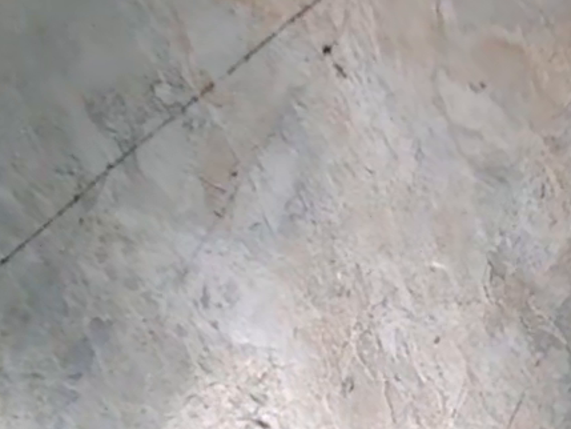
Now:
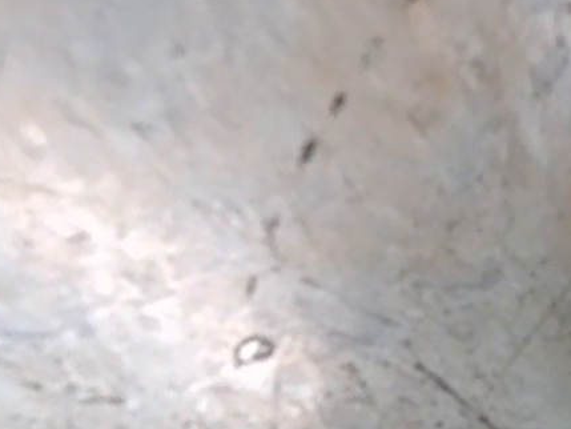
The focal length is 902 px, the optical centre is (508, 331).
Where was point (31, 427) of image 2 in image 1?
out of view
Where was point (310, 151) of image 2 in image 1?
out of view
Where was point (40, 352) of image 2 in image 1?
out of view
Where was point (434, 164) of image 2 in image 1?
out of view
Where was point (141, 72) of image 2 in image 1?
out of view
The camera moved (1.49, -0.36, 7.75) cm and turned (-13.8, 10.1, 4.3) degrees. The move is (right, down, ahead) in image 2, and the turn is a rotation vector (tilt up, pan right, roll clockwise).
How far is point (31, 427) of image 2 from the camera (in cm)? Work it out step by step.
Match in image 1: out of view, so can't triangulate
Depth: about 8.2 cm
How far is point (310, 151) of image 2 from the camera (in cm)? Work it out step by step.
Match in image 1: out of view, so can't triangulate
Depth: about 7.2 cm
